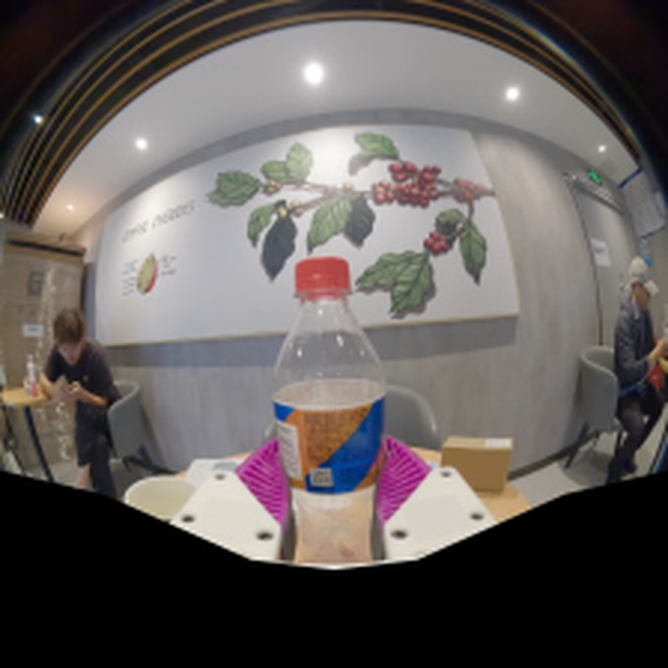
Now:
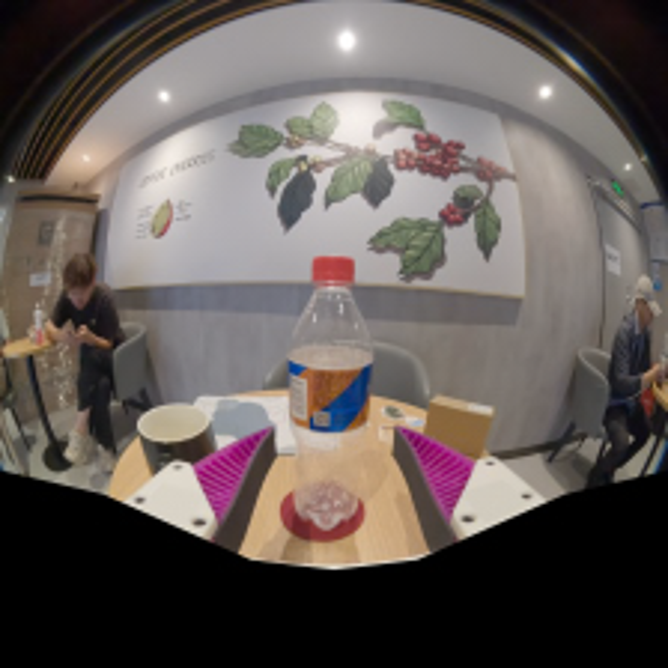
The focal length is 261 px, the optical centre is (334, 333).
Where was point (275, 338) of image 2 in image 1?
[271, 391]
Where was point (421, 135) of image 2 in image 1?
[397, 165]
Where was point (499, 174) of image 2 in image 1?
[478, 192]
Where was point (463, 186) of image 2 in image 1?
[444, 211]
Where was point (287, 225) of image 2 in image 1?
[272, 273]
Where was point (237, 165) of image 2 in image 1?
[217, 215]
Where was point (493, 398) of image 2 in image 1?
[502, 421]
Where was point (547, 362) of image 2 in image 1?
[551, 373]
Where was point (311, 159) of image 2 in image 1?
[290, 204]
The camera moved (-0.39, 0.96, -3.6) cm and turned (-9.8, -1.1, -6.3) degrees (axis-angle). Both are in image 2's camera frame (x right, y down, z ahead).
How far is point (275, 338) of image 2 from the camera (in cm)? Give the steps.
In image 1: (271, 391)
Lens distortion: small
Corrected for the turn = (271, 391) rotated by (9.8, 1.1, 6.3) degrees = (274, 339)
Disparity in x = 274 - 275 = -1 px, too small to triangulate
Estimated depth: about 141.5 cm
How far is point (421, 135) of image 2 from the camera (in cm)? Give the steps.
In image 1: (397, 165)
Lens distortion: too large to triangulate
Estimated depth: about 104.2 cm
